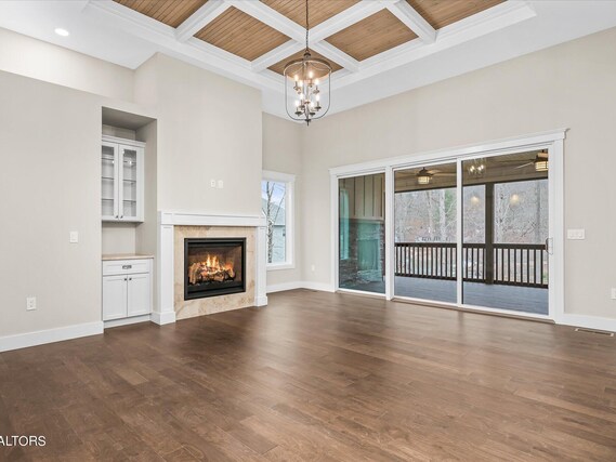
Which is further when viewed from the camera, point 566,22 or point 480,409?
point 566,22

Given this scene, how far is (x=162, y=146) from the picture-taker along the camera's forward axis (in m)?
4.70

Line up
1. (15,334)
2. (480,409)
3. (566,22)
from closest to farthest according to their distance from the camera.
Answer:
(480,409) → (15,334) → (566,22)

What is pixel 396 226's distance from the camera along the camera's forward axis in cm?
632

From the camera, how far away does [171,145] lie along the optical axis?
15.7ft

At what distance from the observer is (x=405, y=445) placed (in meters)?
1.96

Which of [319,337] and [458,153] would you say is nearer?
[319,337]

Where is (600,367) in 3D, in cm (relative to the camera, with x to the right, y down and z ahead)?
(254, 119, 317)

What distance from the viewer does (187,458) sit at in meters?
1.81

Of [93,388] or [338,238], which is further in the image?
[338,238]

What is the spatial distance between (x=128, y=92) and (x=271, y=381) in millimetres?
4707

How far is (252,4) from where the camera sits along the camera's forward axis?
4012 mm

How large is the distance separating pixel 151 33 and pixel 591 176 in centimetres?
578

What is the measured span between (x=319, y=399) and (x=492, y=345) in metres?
2.24

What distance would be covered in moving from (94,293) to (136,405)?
2291mm

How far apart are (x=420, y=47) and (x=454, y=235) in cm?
282

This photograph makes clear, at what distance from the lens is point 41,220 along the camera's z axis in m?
3.74

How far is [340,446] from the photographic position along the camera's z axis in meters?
1.94

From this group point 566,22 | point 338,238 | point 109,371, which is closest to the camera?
point 109,371

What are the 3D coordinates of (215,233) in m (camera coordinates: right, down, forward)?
(-1.39, 0.03, 5.23)

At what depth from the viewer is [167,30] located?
4477 mm

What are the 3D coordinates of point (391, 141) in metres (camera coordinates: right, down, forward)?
(1.47, -1.59, 6.28)

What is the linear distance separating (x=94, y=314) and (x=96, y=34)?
345cm
